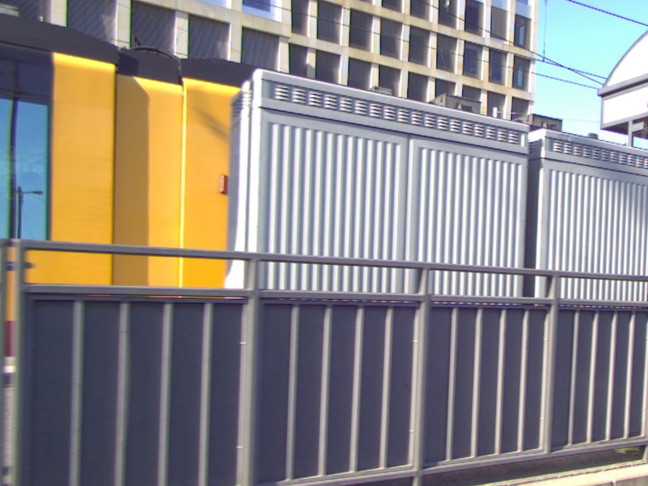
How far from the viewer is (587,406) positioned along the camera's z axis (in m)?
2.83

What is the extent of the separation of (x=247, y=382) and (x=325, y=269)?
0.50m

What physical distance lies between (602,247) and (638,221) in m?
0.32

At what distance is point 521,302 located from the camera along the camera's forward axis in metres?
3.12

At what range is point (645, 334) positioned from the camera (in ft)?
9.77

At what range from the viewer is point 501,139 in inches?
119

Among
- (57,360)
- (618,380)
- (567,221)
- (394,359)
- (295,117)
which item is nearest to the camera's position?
(57,360)

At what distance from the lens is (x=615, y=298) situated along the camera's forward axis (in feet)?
10.9

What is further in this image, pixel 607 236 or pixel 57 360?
pixel 607 236

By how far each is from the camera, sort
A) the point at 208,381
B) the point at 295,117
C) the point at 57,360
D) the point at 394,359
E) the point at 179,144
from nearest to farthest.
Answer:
1. the point at 57,360
2. the point at 208,381
3. the point at 394,359
4. the point at 295,117
5. the point at 179,144

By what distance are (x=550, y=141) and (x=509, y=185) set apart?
36 centimetres

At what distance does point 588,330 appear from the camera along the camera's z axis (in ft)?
9.31

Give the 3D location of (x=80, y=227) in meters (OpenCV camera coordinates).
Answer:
(-2.29, -0.12, 6.46)

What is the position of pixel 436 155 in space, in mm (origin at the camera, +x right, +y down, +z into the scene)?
(533, -397, 2897)

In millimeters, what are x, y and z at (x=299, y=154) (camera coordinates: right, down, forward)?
(-92, -351, 2660)

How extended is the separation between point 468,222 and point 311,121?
0.88 meters

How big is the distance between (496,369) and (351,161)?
1100 millimetres

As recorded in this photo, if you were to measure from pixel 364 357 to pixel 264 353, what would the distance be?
402 millimetres

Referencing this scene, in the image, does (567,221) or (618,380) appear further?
(567,221)

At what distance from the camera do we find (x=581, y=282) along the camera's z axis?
10.6 ft

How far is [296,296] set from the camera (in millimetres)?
2643

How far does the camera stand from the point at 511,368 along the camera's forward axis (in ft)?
8.73

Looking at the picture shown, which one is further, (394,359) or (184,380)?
(394,359)
